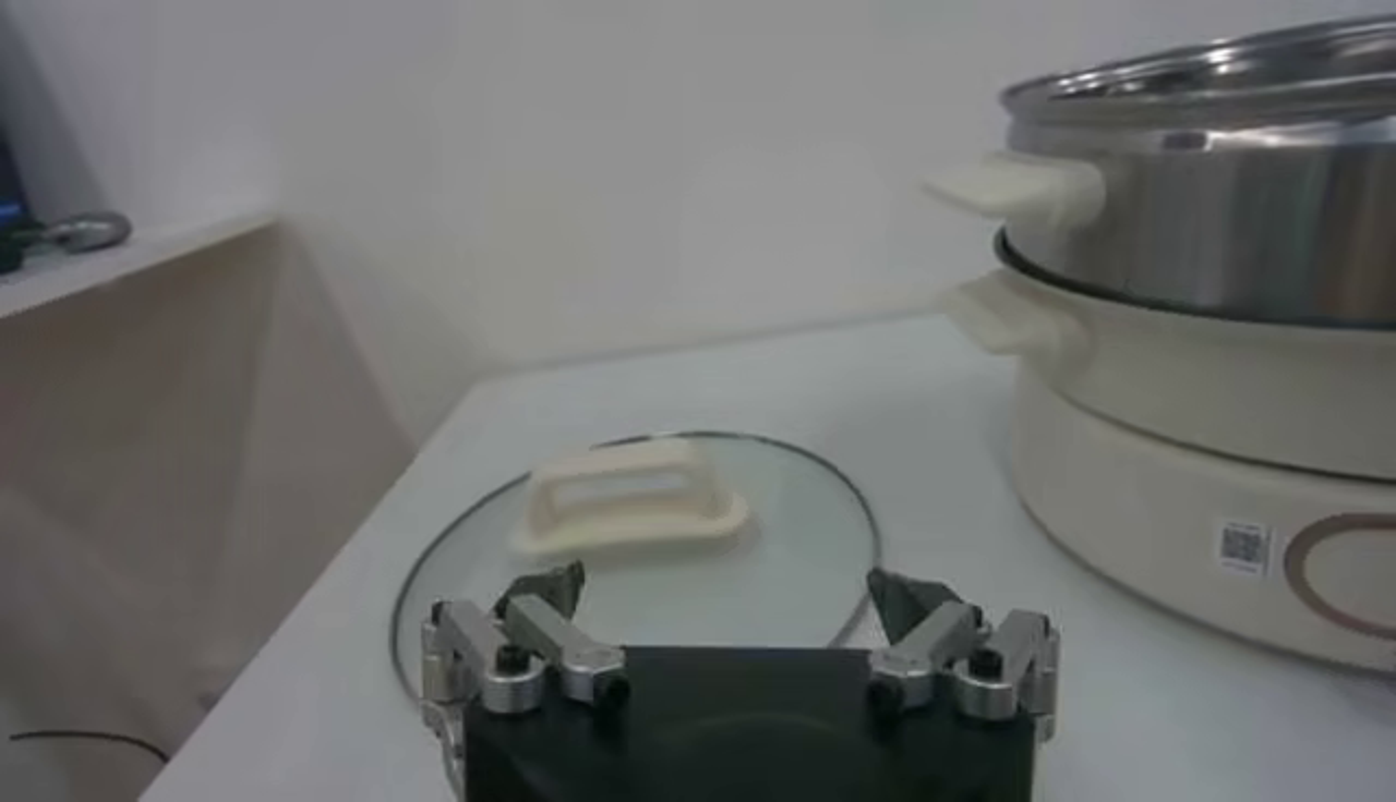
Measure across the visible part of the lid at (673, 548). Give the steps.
Physical size ≈ 28.9 cm
Edges: (407, 580), (875, 525)
Size in pixels = √((875 − 407)² + (580 − 525)²) = 471 px
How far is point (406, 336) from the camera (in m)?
0.741
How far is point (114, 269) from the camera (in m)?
0.541
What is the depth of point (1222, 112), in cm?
22.3
